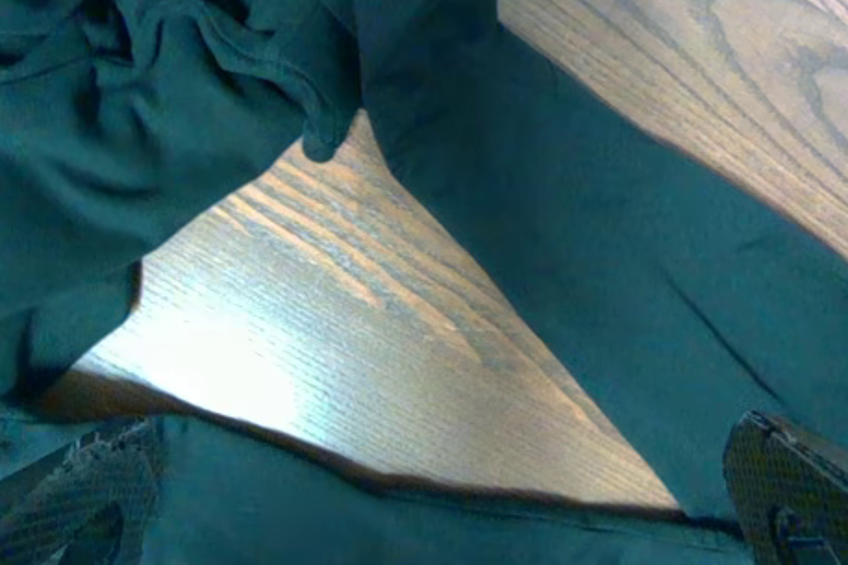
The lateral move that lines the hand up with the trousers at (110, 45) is 14.7cm left.
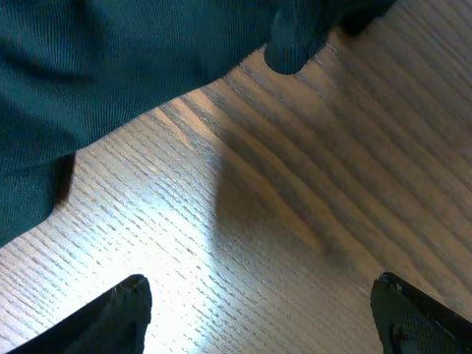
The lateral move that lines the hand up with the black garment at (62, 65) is 7.5cm left.
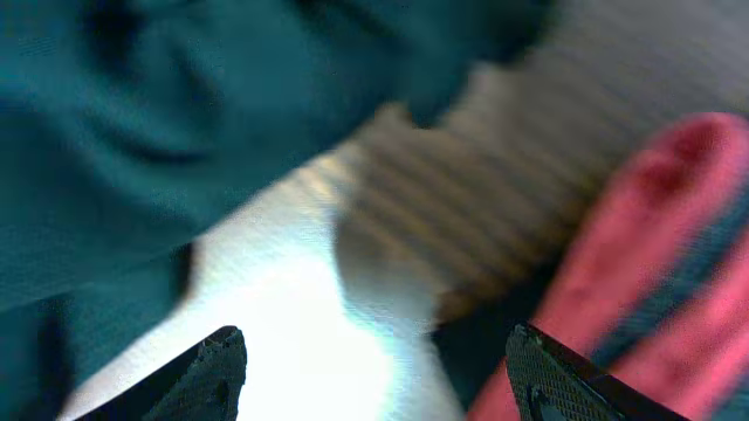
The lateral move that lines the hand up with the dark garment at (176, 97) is 6.7cm left.
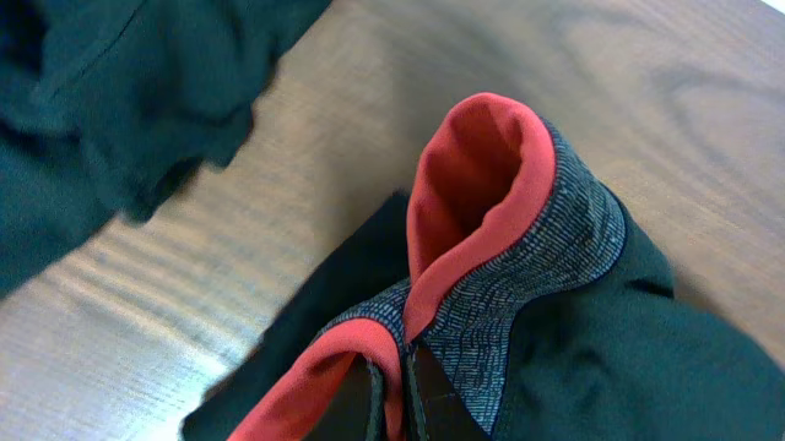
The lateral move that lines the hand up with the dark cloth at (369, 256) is 1.2cm left.
